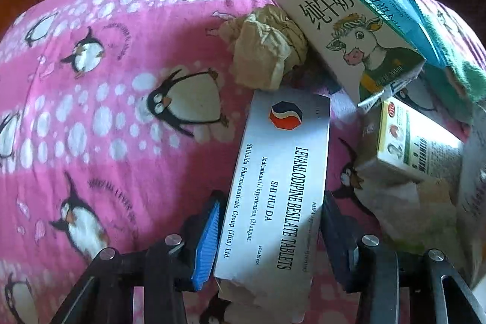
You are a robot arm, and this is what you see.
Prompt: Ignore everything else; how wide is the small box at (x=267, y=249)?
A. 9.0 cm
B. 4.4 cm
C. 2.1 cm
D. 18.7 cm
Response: B. 4.4 cm

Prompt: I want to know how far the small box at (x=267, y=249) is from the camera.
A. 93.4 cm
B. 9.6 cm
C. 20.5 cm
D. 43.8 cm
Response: B. 9.6 cm

